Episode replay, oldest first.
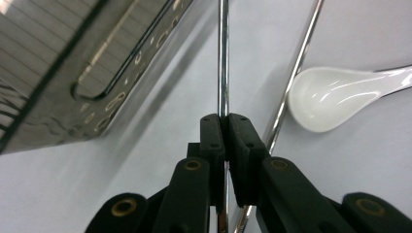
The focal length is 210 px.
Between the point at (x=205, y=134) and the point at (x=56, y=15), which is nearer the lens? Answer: That would be the point at (x=205, y=134).
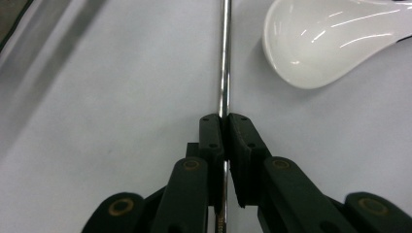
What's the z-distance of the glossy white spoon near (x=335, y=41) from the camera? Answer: Around 100 millimetres.
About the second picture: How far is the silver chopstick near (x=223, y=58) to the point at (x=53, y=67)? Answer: I'd say 83 millimetres.
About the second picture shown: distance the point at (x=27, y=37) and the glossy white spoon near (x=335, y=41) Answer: Looks like 146 millimetres.
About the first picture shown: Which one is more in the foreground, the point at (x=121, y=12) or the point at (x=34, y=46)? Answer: The point at (x=121, y=12), by the look of it.
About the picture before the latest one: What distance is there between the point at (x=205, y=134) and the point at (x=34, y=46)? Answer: About 154 millimetres, straight-line.
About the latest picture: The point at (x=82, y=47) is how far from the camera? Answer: It's about 101 millimetres away.
